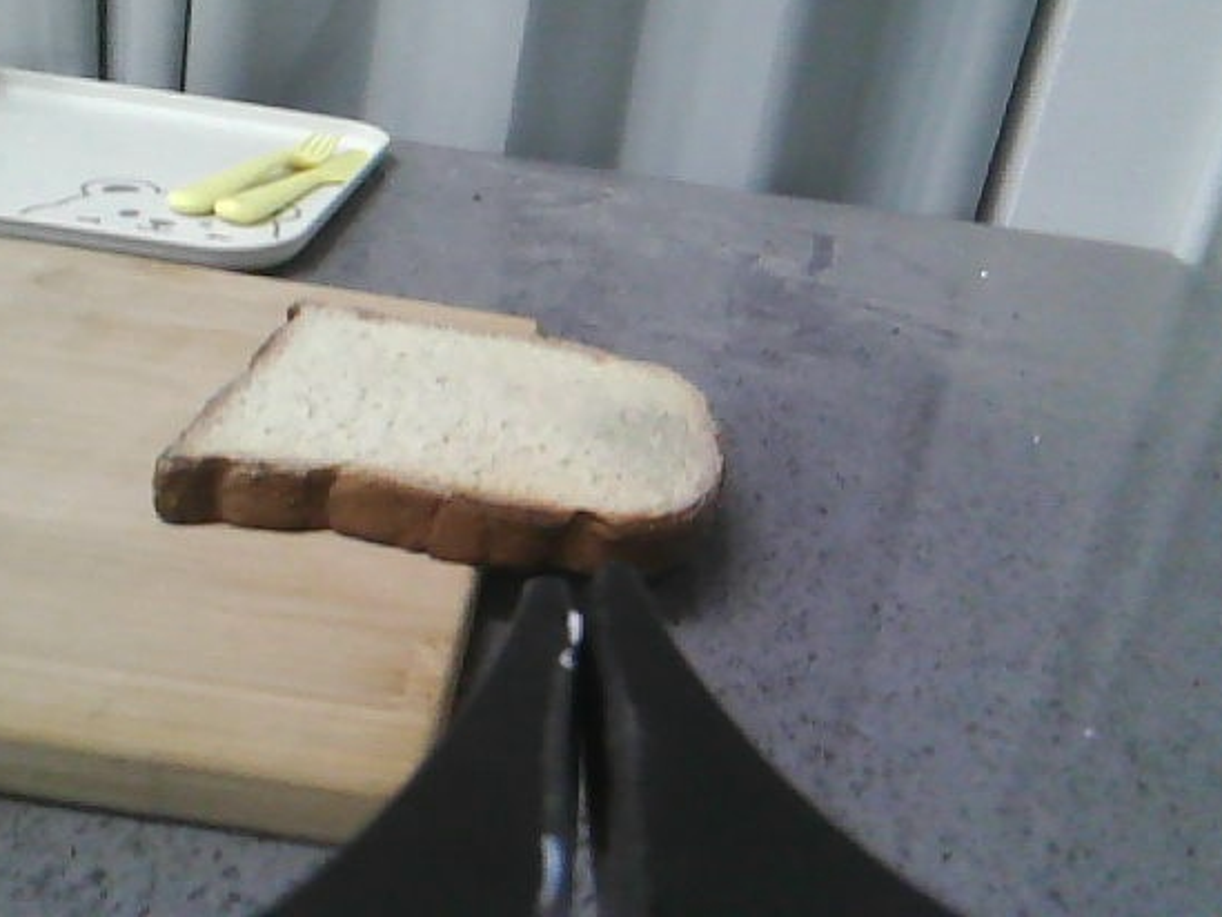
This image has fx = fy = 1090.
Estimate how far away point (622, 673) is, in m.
0.090
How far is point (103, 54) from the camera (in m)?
0.753
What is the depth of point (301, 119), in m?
0.687
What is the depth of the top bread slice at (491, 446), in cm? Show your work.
Real span ≈ 13.6 cm
Endpoints: (206, 407), (720, 479)
Span in pixels = √((720 − 206)² + (479 − 407)²) = 519 px
Distance = focal length × real span ÷ span in pixels = 1090 × 13.6 ÷ 519 = 28.6 cm
